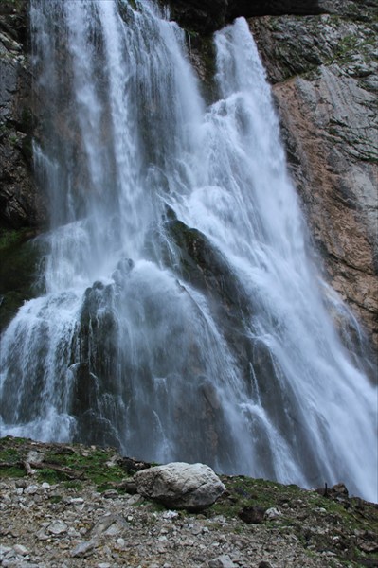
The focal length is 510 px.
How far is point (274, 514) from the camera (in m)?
6.111
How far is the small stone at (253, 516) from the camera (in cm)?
576.6
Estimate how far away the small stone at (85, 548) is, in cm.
450.0
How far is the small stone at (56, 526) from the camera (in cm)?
478.5
